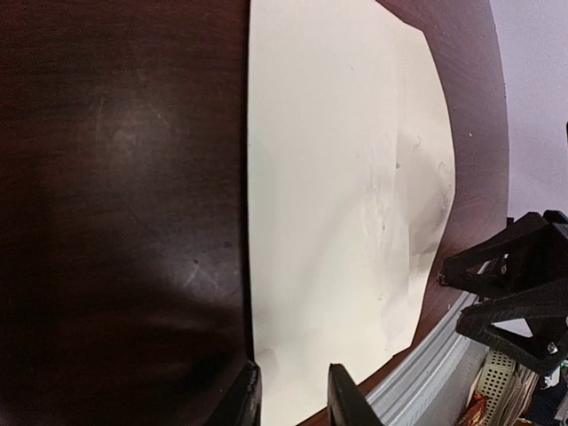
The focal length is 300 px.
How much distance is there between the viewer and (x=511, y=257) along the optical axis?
0.162 meters

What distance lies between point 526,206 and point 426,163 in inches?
22.55

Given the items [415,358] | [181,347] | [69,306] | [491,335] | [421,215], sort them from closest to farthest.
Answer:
[69,306] → [181,347] → [491,335] → [421,215] → [415,358]

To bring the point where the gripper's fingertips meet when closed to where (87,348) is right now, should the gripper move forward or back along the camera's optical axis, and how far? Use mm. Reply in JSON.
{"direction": "back", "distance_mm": 27}

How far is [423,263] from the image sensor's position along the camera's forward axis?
0.202 meters

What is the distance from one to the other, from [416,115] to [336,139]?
90mm

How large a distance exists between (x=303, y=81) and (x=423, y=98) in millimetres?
121

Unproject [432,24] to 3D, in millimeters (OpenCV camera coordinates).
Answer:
(120, -168, 197)

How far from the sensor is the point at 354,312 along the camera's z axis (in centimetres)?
14.7

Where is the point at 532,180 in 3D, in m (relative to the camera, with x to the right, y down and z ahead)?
(0.546, -0.094, 0.524)

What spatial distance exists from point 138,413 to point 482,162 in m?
0.402

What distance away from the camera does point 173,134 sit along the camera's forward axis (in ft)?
0.257

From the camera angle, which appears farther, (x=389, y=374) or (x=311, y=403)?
(x=389, y=374)

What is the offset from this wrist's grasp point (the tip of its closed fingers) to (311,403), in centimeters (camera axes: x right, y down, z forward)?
(0.9, 3.9, 4.0)

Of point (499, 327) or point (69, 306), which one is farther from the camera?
point (499, 327)

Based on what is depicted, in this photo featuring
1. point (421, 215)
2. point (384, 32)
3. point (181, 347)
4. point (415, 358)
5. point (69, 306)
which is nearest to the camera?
point (69, 306)

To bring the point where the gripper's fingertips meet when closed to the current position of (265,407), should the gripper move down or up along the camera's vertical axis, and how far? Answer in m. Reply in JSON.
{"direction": "down", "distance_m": 0.028}

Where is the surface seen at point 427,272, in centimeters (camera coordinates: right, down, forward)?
(10.4, 3.8, 21.1)

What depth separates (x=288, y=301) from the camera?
0.113 m

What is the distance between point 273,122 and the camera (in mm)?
99

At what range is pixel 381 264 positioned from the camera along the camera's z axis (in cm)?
15.9

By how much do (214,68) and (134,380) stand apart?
0.331 feet

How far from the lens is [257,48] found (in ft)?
0.298

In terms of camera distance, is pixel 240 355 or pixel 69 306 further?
pixel 240 355

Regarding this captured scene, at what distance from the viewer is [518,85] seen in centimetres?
49.3

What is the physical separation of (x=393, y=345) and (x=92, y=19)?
230mm

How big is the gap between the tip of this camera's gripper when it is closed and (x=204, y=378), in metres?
0.032
